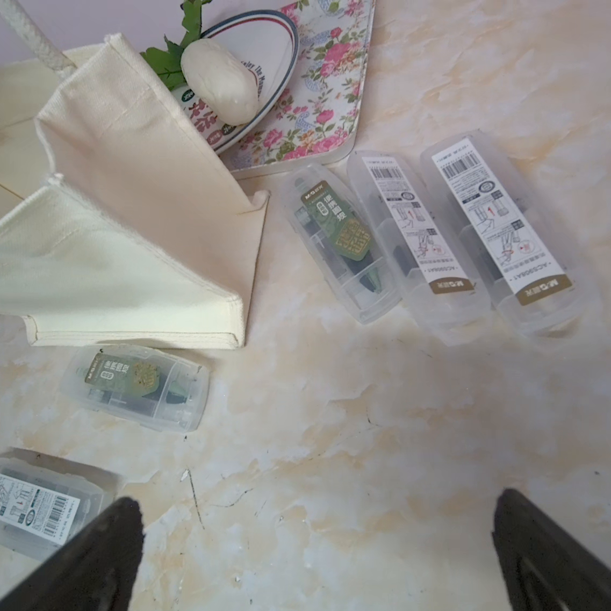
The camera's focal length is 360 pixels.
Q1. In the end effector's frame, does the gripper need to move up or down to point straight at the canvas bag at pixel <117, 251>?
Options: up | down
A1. up

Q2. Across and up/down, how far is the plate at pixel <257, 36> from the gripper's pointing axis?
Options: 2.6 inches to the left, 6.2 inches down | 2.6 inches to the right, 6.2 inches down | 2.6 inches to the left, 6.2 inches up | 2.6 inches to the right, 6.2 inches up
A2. 2.6 inches to the left, 6.2 inches up

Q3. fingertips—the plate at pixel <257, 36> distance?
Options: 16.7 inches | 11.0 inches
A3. 16.7 inches

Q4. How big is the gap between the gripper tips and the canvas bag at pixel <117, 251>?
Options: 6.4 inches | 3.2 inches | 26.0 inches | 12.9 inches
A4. 6.4 inches

